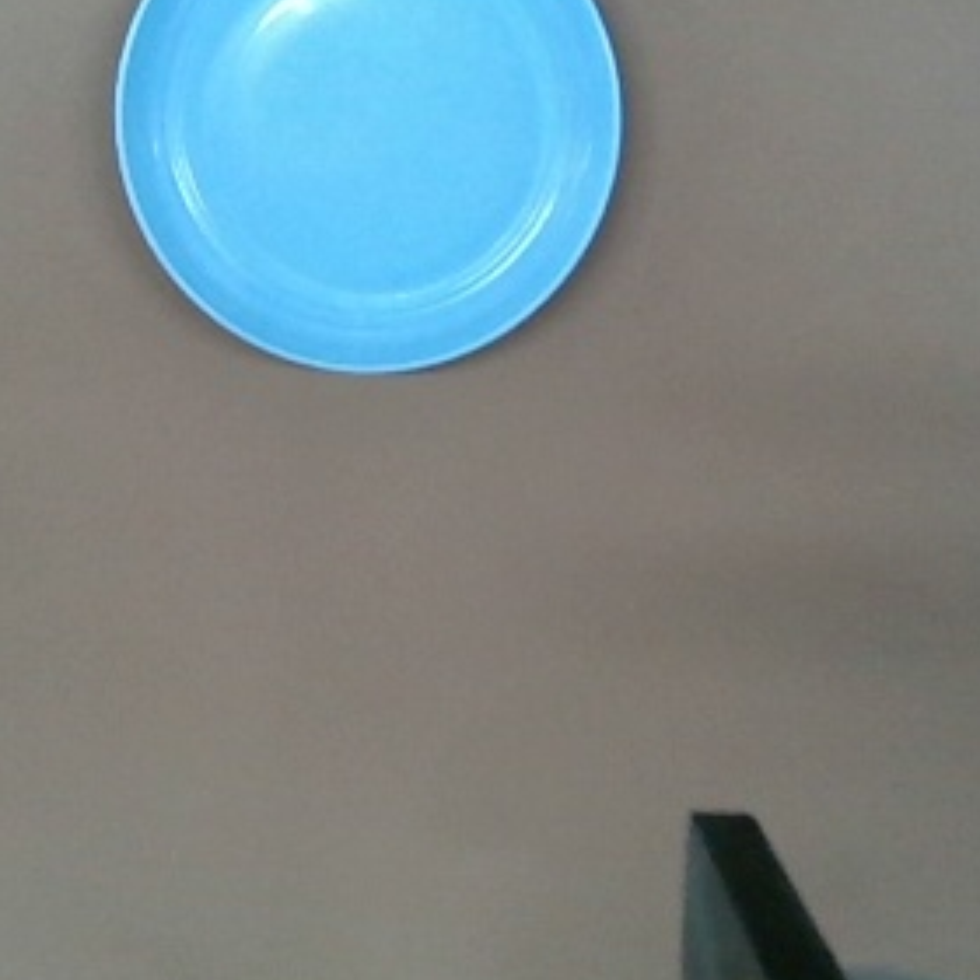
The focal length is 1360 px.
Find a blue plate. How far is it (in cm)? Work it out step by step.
Position in the image: (369, 99)
Endpoints: (117, 117), (621, 117)
Size in the image = 621 - 117 = 504 px
Physical size ≈ 20.0 cm
Distance = focal length * physical size / size in the image = 1360 * 20.0 / 504 = 54.0 cm
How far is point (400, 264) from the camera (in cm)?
55.9
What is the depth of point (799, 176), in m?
0.551
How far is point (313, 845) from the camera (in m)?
0.622
